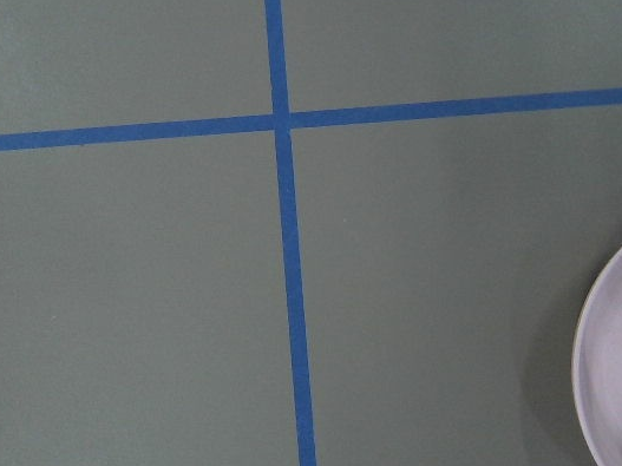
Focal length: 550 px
**How far back from the lens is the surface at [352, 209]?
a. 0.097 m
b. 0.181 m
c. 0.052 m
d. 0.336 m**
d.

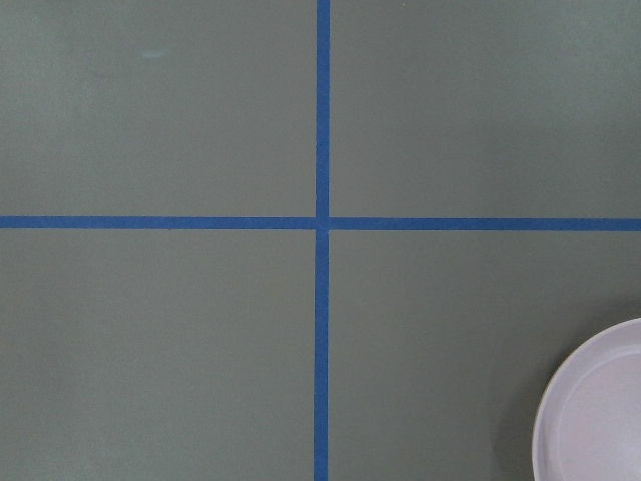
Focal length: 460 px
**How far back from the lens is the surface at [539, 225]?
a. 0.371 m
b. 0.171 m**
a.

